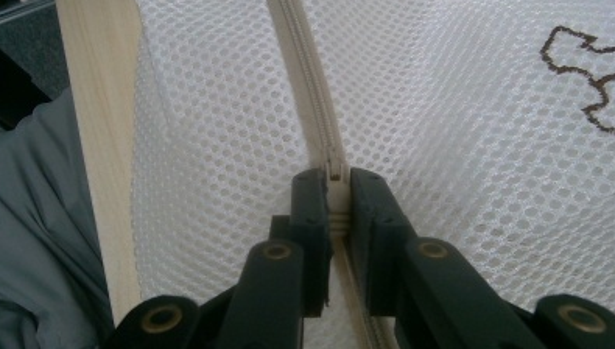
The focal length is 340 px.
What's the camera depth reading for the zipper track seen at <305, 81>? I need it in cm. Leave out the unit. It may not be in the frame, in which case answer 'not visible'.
11.1
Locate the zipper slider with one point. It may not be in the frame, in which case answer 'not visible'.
<333, 173>
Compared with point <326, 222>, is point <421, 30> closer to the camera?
No.
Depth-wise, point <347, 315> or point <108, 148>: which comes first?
point <347, 315>
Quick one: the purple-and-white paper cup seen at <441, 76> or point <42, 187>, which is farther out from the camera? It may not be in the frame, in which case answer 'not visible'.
not visible
